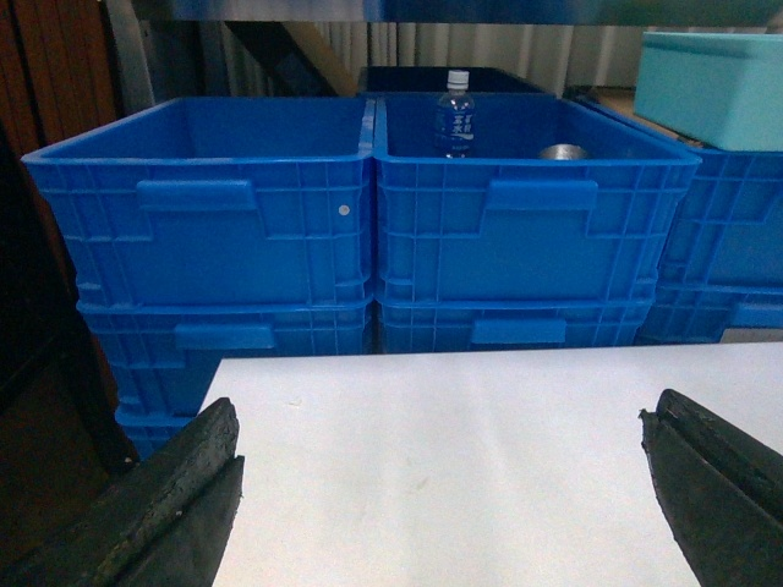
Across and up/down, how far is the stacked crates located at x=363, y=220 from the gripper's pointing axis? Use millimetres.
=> Left by 44 mm; down by 106 mm.
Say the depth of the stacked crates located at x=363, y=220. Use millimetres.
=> 491 mm.
